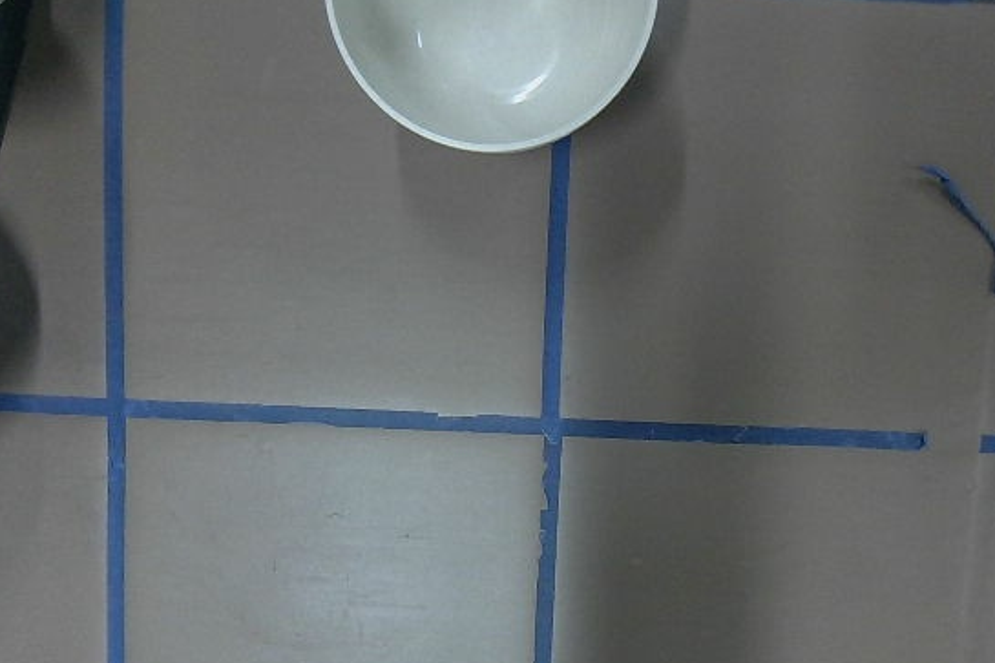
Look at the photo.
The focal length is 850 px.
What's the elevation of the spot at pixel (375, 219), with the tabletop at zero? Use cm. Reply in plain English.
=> Measured up from the tabletop, the spot at pixel (375, 219) is at 0.0 centimetres.
